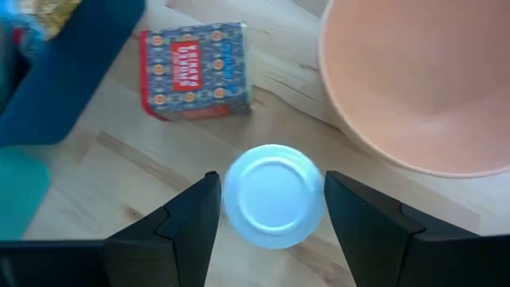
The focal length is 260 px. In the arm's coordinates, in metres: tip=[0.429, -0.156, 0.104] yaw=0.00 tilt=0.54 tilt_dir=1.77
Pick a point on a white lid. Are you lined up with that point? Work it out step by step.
White lid: pixel (273, 195)
Where the gripper would land: (278, 186)
Error right in the picture ≈ -0.002 m
Error up in the picture ≈ -0.004 m
Picture right, in the arm's axes = (cos(yaw), sin(yaw)) = (cos(0.00), sin(0.00)) = (1.000, 0.000)
Picture up, in the arm's axes = (-sin(yaw), cos(yaw)) = (0.000, 1.000)
Move = error right * picture right + error up * picture up = -0.002 * (1.000, 0.000) + (-0.004) * (0.000, 1.000) = (-0.002, -0.004) m
Goal = tip + move = (0.429, -0.156) + (-0.002, -0.004) = (0.427, -0.160) m
Distance to move = sqrt((-0.002)^2 + (-0.004)^2) = 0.004 m
Lined up (within 0.02 m)? 0.004 < 0.02, so yes
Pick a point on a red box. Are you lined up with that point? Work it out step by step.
Red box: pixel (195, 71)
Where the gripper would land: (278, 186)
Error right in the picture ≈ -0.061 m
Error up in the picture ≈ 0.083 m
Picture right, in the arm's axes = (cos(yaw), sin(yaw)) = (cos(0.00), sin(0.00)) = (1.000, 0.000)
Picture up, in the arm's axes = (-sin(yaw), cos(yaw)) = (0.000, 1.000)
Move = error right * picture right + error up * picture up = -0.061 * (1.000, 0.000) + 0.083 * (0.000, 1.000) = (-0.061, 0.083) m
Goal = tip + move = (0.429, -0.156) + (-0.061, 0.083) = (0.368, -0.073) m
Distance to move = sqrt((-0.061)^2 + 0.083^2) = 0.103 m
Lined up (within 0.02 m)? 0.103 >= 0.02, so no
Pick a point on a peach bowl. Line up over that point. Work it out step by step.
Peach bowl: pixel (421, 80)
Where the gripper would land: (278, 186)
Error right in the picture ≈ 0.116 m
Error up in the picture ≈ 0.086 m
Picture right, in the arm's axes = (cos(yaw), sin(yaw)) = (cos(0.00), sin(0.00)) = (1.000, 0.000)
Picture up, in the arm's axes = (-sin(yaw), cos(yaw)) = (0.000, 1.000)
Move = error right * picture right + error up * picture up = 0.116 * (1.000, 0.000) + 0.086 * (0.000, 1.000) = (0.116, 0.086) m
Goal = tip + move = (0.429, -0.156) + (0.116, 0.086) = (0.545, -0.070) m
Distance to move = sqrt(0.116^2 + 0.086^2) = 0.144 m
Lined up already (within 0.02 m)? 0.144 >= 0.02, so no
